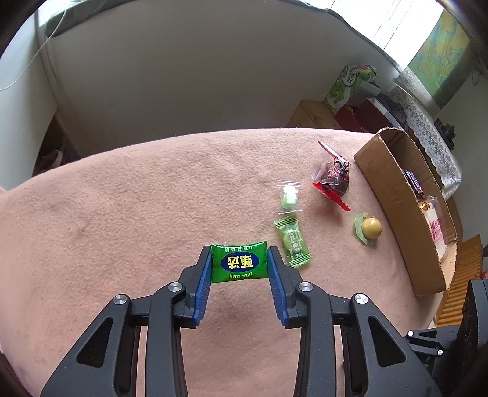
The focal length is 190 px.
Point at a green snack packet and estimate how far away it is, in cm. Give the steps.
Location: (239, 263)
Edge pixels: (238, 244), (240, 280)
Size in pixels = √((240 − 238)² + (280 − 244)²) = 36 px
Actual size ≈ 2.3 cm
Depth = focal length × actual size ÷ size in pixels = 190 × 2.3 ÷ 36 = 12.1 cm
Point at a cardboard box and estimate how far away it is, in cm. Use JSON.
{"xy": [393, 210], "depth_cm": 19.6}
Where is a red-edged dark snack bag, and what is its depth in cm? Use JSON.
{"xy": [332, 176], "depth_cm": 18.1}
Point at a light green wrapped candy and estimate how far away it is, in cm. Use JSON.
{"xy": [292, 243], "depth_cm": 16.5}
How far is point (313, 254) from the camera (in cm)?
16.9
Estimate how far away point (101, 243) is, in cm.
12.8
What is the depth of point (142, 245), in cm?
13.8
